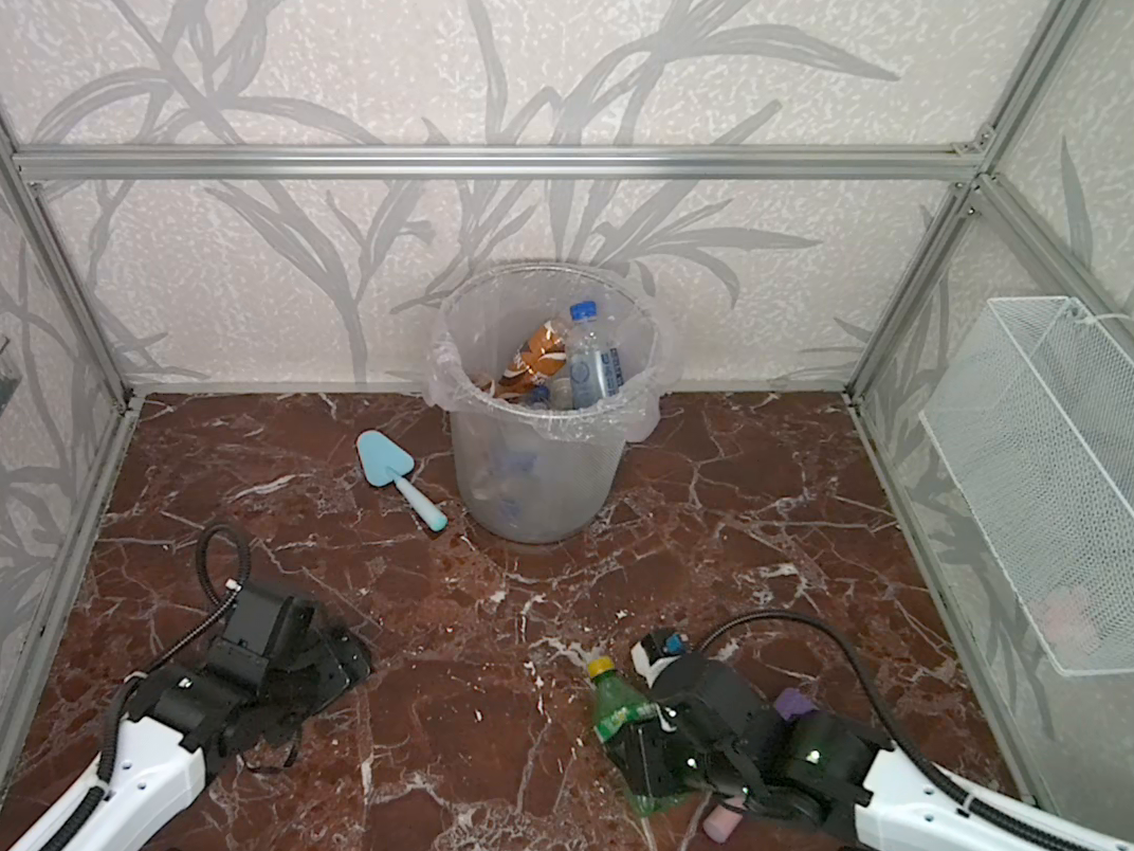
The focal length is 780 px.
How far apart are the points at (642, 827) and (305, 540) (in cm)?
54.7
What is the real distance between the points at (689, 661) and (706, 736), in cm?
6.0
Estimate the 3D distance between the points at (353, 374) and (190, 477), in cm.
30.8
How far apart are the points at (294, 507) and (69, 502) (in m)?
0.343
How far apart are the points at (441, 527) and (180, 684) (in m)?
0.523
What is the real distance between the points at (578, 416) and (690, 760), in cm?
34.8
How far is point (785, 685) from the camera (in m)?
0.922
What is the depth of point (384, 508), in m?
1.096
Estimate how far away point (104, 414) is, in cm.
127.0
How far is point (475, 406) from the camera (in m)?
0.846
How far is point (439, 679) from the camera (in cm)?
93.4
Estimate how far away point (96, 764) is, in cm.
51.4
